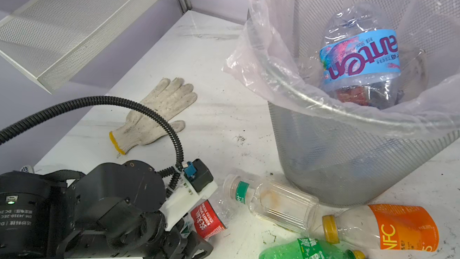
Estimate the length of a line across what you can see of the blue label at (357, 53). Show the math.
Physical size ≈ 4.6 cm
Opposite edges: (355, 35), (361, 75)
Size in pixels = √((361 − 355)² + (75 − 35)²) = 40 px
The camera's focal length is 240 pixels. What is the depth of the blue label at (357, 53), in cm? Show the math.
Depth = focal length × physical size ÷ size in pixels = 240 × 4.6 ÷ 40 = 27.6 cm
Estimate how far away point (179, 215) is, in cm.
30.3
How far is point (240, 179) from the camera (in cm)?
42.7
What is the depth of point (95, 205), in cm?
20.1
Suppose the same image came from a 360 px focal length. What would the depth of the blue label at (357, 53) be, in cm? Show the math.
Depth = focal length × physical size ÷ size in pixels = 360 × 4.6 ÷ 40 = 41.4 cm
